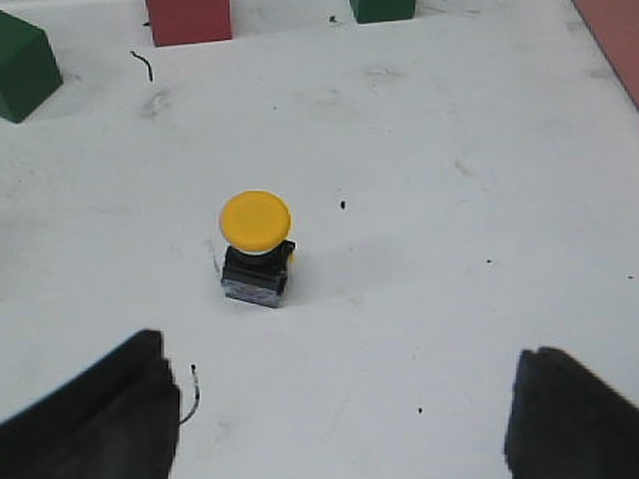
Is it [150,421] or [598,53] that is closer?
[150,421]

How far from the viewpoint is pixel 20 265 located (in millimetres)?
442

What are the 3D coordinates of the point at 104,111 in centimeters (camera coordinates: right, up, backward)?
(-15.3, 9.1, -50.9)

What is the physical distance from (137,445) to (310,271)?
35.0 centimetres

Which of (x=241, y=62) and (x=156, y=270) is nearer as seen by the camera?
(x=156, y=270)

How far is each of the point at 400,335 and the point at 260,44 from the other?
0.264m

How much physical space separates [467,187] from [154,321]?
0.751ft

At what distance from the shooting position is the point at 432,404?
0.406 m

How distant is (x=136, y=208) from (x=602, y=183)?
32.6cm

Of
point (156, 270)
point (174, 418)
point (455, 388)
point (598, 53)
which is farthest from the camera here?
point (598, 53)

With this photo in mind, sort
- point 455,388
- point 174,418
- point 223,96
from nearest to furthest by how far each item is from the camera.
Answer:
point 174,418
point 455,388
point 223,96

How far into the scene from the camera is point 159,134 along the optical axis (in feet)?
1.644

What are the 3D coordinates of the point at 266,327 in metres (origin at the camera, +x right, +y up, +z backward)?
(-0.032, -0.053, -0.427)

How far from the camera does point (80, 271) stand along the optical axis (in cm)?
44.2

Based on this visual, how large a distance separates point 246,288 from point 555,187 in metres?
0.234

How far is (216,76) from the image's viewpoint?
1.748 feet

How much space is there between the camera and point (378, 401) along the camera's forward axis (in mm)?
405

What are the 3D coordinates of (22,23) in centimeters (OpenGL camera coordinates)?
(-19.8, 14.5, -48.1)

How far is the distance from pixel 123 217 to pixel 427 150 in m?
0.216

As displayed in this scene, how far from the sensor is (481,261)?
45.8cm

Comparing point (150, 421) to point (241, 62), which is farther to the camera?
point (241, 62)

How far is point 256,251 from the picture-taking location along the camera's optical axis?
14.66 inches

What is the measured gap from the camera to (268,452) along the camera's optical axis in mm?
388
